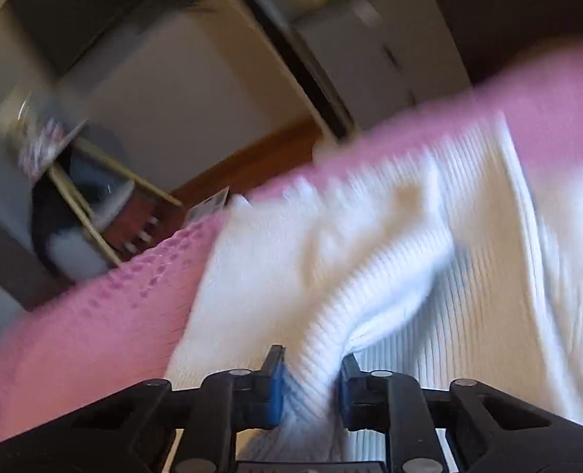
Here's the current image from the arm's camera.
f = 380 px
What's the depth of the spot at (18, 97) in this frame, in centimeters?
The depth is 142.9 cm.

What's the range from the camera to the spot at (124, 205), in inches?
72.6 in.

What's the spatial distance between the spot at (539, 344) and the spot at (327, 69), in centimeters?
Approximately 109.1 cm.

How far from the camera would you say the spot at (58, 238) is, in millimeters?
Estimated at 1802 mm.

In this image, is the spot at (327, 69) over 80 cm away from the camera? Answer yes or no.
yes

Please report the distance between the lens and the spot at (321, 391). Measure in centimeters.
12.1 cm or so.

